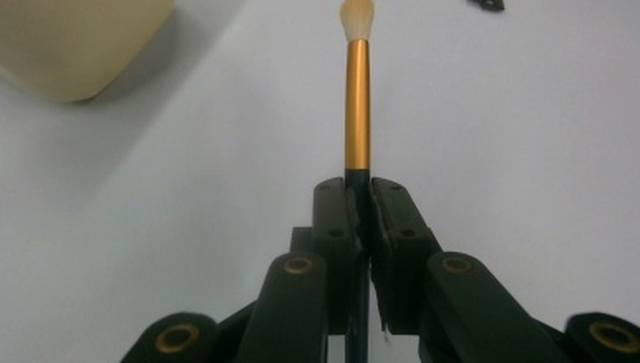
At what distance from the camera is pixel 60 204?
0.490ft

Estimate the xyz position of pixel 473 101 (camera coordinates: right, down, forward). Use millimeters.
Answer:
(84, -43, 195)

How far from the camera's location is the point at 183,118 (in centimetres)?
16.9

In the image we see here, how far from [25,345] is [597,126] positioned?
29.3 centimetres

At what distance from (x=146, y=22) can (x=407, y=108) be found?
13.0 centimetres

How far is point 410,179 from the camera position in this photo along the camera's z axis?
0.17 metres

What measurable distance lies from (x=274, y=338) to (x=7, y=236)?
148 mm

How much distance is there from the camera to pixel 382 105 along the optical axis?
0.611 ft

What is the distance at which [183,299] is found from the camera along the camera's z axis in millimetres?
145

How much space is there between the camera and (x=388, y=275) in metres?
0.08

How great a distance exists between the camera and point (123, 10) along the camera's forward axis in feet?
0.47

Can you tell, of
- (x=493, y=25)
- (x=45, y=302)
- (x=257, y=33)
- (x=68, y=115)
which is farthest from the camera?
(x=493, y=25)

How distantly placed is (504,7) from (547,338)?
0.750 ft

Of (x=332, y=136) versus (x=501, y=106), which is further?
(x=501, y=106)

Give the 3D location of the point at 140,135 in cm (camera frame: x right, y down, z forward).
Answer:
(-8.1, -2.1, 16.3)

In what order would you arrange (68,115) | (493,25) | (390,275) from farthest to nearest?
(493,25)
(68,115)
(390,275)

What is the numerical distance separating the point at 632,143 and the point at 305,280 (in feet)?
0.76

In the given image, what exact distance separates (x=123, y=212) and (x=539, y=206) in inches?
7.78

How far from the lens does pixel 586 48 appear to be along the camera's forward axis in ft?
0.72

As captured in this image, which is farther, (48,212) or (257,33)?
(257,33)

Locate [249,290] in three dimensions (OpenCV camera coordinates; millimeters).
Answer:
(-29, 46, 149)

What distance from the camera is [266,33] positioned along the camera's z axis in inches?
7.44

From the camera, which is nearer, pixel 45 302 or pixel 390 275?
pixel 390 275
